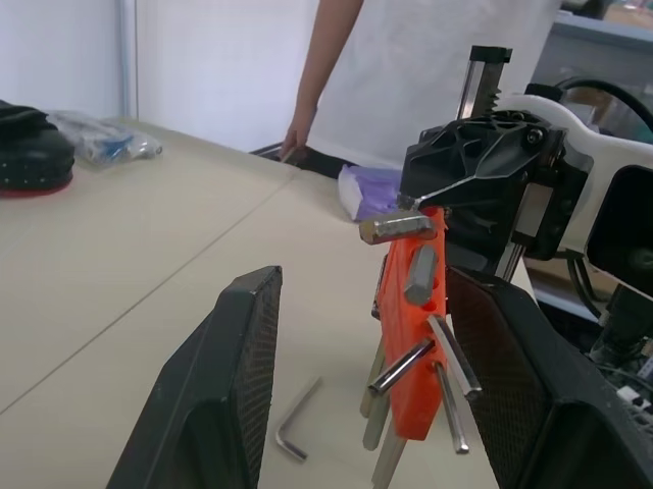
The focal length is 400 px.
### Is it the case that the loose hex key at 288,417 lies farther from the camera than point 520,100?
yes

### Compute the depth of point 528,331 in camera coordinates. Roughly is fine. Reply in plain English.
Point 528,331 lies at roughly 7 centimetres from the camera.

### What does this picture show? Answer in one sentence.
A robot gripper's view of a pale table with an orange set of hex keys, one separate hex key lying on the surface, and a person's arm in the background.

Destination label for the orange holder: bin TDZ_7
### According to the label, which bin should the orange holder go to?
Bin TDZ_7

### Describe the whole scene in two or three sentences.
Two dark gripper fingers reach over a pale tabletop, with an orange holder full of metal hex keys near the right finger and a single hex key lying on the table. Behind the holder is a black and white mechanical device, and a purple and white package sits further back. A person's arm reaches down to the far edge of the table, and a dark shoe-like object and a clear plastic bag are on the left.

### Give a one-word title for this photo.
Workbench

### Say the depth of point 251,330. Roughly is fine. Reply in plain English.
The z-distance from the camera to point 251,330 is 7 centimetres.

